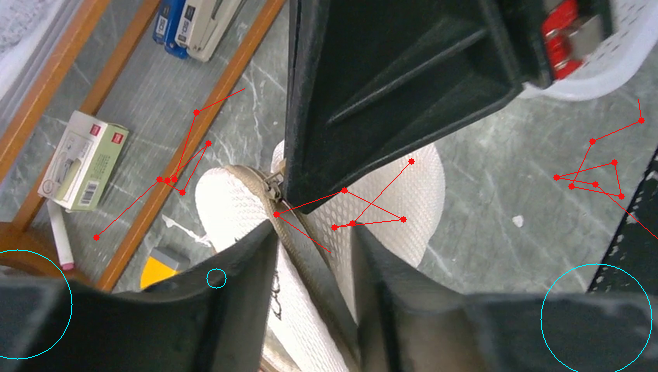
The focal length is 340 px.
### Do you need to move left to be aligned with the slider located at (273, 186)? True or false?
true

